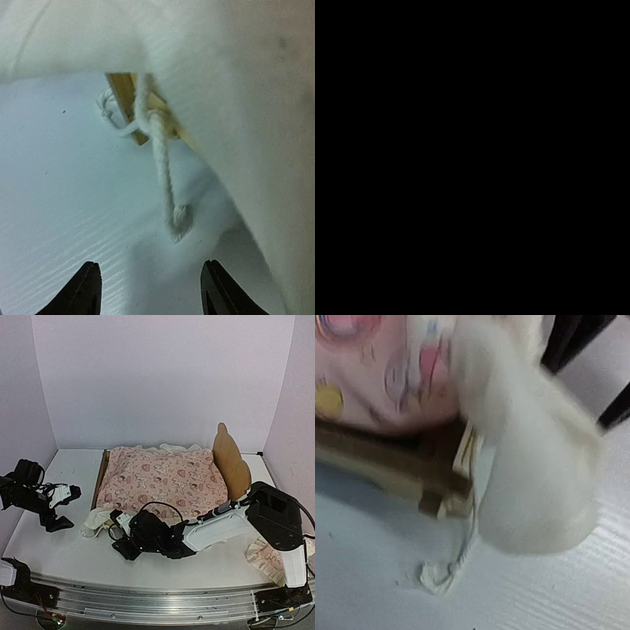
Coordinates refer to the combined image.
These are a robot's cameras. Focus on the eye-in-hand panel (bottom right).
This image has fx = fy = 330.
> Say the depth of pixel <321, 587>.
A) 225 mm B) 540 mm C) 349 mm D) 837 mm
A
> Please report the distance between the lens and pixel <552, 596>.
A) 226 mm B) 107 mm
A
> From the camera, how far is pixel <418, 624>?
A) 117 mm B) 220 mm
B
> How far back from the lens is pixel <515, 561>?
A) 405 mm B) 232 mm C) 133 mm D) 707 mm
B
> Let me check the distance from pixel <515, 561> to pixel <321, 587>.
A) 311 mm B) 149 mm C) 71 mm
B
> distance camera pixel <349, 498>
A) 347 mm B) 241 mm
B
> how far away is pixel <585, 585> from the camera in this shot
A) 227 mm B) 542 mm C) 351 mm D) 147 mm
A
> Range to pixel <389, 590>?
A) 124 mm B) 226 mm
B
